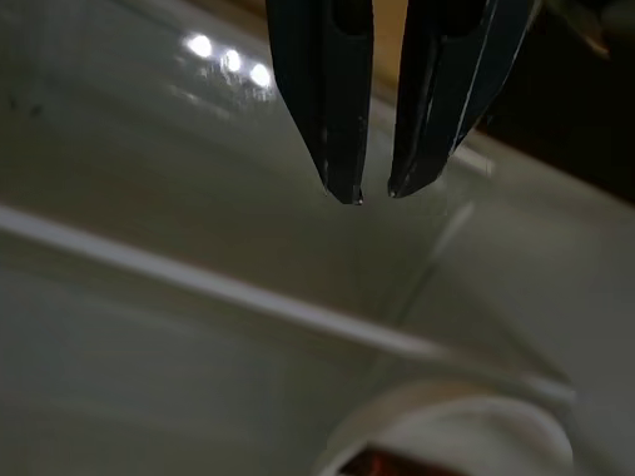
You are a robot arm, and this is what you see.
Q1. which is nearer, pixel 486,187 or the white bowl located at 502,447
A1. That's the white bowl located at 502,447.

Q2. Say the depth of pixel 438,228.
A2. Its depth is about 48.9cm.

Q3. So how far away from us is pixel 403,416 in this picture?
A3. Depth: 20.4cm.

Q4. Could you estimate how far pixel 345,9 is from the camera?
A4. Around 6.7cm.

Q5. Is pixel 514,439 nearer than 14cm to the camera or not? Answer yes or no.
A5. no

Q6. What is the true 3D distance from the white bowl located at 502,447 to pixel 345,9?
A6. My estimate is 26.1cm.

